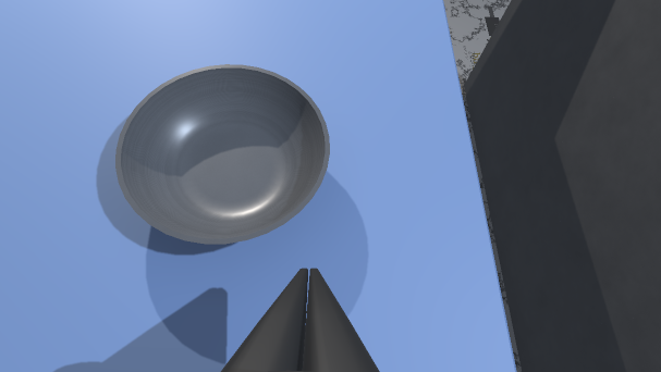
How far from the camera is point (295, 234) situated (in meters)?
0.249

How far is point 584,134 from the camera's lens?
654 millimetres

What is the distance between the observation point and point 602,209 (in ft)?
1.999

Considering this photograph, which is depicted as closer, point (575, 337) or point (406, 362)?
point (406, 362)

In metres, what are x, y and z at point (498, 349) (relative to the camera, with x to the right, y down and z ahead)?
(0.097, 0.095, 0.226)

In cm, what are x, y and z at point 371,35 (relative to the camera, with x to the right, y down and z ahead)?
(3.5, -12.6, 33.0)

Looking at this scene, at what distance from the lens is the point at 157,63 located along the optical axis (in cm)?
30.1

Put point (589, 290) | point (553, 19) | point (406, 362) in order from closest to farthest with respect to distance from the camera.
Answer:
point (406, 362)
point (589, 290)
point (553, 19)

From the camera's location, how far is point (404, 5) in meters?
0.349

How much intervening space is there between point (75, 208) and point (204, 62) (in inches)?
5.46

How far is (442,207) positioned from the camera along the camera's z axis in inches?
10.40

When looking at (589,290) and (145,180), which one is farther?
(589,290)

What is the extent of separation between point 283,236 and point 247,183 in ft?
0.141

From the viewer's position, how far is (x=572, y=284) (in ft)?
2.212

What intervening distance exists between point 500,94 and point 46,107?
91.2cm

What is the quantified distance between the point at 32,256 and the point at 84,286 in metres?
0.038

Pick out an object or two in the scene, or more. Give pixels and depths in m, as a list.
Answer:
- bowl [222,153]: 0.266 m

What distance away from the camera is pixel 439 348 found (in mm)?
224
